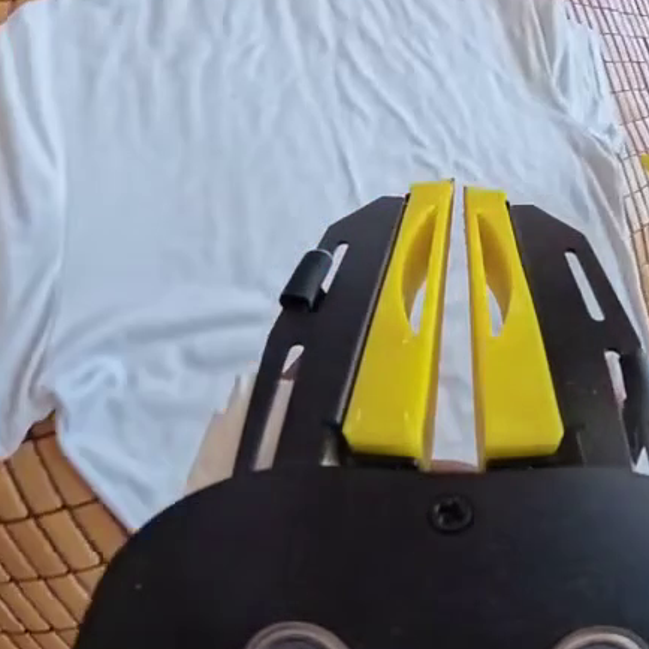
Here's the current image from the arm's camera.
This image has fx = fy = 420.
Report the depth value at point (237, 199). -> Approximately 9.2 inches.
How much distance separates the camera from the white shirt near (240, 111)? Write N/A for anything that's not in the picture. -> Approximately 9.0 inches.
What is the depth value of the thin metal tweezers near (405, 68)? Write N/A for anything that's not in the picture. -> N/A
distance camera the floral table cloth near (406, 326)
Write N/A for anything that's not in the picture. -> N/A
